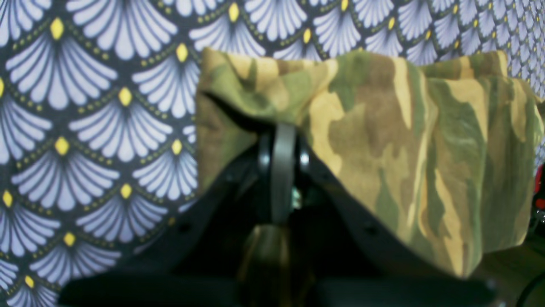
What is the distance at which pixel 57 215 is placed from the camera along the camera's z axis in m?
0.088

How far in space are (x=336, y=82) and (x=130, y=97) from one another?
90 millimetres

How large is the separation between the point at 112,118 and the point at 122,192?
31 millimetres

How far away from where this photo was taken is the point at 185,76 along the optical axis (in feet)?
0.297

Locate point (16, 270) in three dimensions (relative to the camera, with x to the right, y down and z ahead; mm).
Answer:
(-102, 45, 88)

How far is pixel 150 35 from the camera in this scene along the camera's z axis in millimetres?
81

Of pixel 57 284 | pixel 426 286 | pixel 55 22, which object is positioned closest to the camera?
pixel 426 286

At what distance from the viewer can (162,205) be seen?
104 mm

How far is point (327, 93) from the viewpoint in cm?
11.5

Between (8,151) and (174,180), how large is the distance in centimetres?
5.4

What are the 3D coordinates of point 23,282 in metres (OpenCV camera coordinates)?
(-0.102, 0.051, 0.090)

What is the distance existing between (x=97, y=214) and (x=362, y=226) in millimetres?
102

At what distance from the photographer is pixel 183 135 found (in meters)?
0.098

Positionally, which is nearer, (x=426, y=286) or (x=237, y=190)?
(x=426, y=286)

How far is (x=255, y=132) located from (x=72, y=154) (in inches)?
2.72

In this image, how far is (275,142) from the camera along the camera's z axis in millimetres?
98

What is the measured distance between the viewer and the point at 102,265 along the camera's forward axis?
10.2cm

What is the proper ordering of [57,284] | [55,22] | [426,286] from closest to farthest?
[426,286]
[55,22]
[57,284]

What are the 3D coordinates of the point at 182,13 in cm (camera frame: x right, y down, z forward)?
(-3.4, -5.1, 8.3)

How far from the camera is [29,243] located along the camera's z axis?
3.41 inches

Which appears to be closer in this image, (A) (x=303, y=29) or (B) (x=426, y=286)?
(B) (x=426, y=286)

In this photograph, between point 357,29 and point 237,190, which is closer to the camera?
point 237,190

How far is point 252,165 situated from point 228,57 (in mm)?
46
